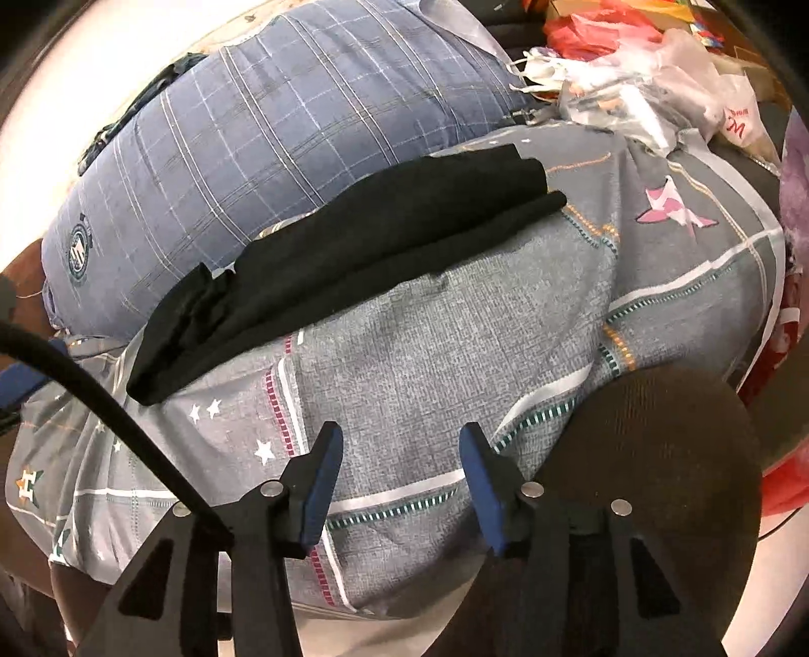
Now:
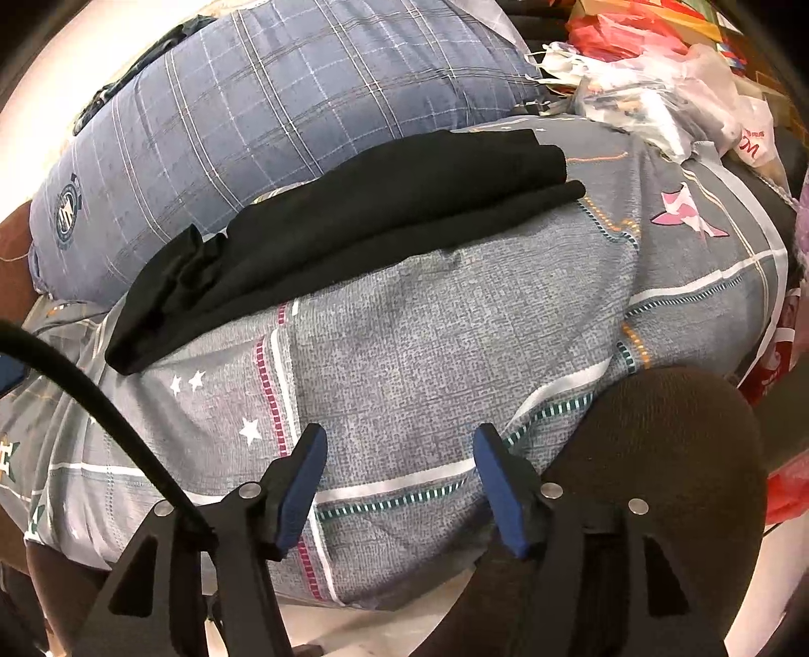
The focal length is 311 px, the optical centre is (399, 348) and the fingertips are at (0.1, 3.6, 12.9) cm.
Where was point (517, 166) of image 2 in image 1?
[500, 183]
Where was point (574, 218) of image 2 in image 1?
[558, 228]
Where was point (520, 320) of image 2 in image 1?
[505, 334]
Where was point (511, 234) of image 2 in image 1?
[496, 251]
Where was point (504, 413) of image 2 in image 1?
[493, 423]
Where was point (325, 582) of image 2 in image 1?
[337, 588]
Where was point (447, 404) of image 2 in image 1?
[440, 418]
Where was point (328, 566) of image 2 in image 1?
[339, 573]
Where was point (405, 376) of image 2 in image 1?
[401, 394]
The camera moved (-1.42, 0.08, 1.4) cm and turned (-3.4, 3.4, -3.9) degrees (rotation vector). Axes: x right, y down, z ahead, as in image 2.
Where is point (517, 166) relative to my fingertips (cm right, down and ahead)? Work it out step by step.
In image 1: (500, 183)
Lens distortion: too large to triangulate
Estimated depth ≈ 18.0 cm
Right of the camera ≈ 8.3 cm
Down from the camera ≈ -12.9 cm
From the fingertips = (right, down, depth) - fingertips = (8.3, -12.9, 18.0) - (0.1, 3.6, 12.9) = (8.2, -16.5, 5.1) cm
Between the fingers? no
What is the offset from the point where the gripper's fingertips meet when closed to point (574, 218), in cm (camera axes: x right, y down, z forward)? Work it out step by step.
In image 1: (558, 228)
Lens distortion: too large to triangulate
Estimated depth ≈ 18.5 cm
Right of the camera ≈ 12.7 cm
Down from the camera ≈ -9.5 cm
From the fingertips = (right, down, depth) - fingertips = (12.7, -9.5, 18.5) - (0.1, 3.6, 12.9) = (12.6, -13.1, 5.6) cm
Between the fingers? no
